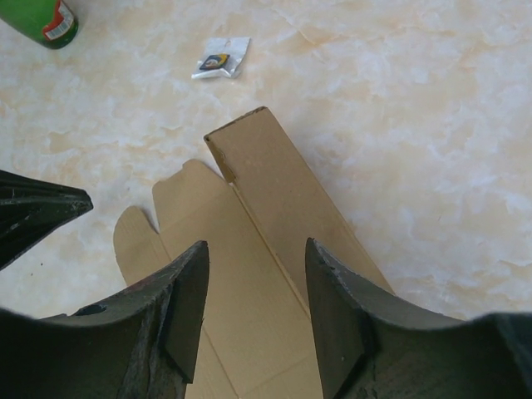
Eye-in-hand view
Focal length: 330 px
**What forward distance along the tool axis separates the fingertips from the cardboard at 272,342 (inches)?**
about 0.4 inches

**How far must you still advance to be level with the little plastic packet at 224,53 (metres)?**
about 0.278 metres

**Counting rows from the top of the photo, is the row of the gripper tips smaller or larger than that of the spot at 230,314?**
smaller

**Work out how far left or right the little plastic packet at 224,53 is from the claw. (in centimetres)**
left 4.1 centimetres

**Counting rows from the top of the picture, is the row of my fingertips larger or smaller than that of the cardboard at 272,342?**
smaller

